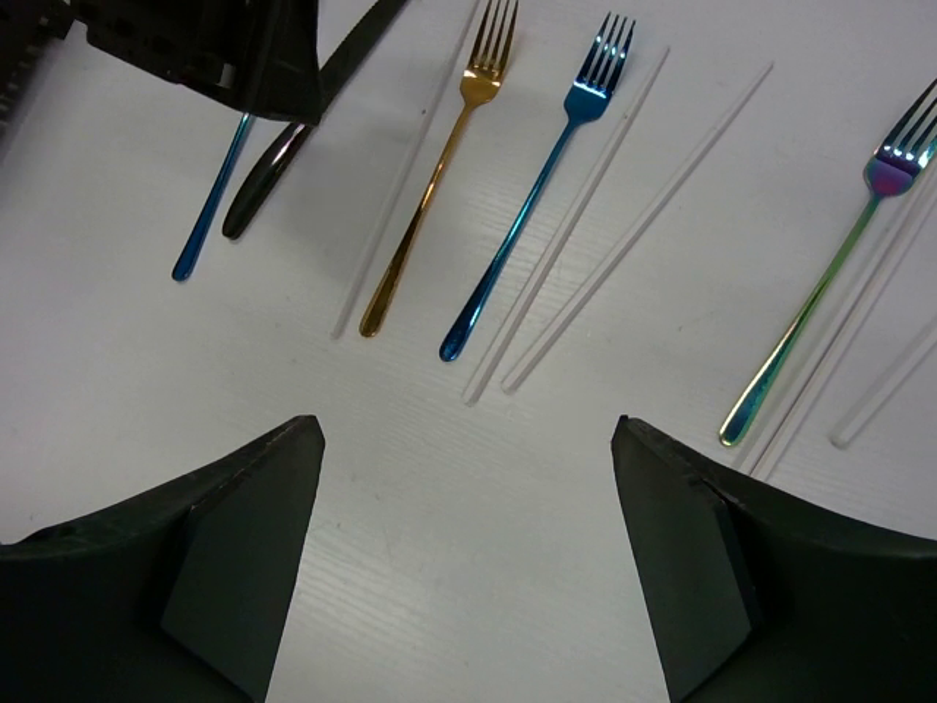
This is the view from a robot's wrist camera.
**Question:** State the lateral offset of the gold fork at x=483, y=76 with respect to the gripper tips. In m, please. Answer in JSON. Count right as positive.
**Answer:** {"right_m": 0.010}

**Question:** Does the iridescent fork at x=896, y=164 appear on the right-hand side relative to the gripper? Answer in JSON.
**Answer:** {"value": true}

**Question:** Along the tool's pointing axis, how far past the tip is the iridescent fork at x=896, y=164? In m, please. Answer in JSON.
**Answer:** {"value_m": 0.180}

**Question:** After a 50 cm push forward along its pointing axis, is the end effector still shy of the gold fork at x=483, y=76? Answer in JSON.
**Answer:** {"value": false}

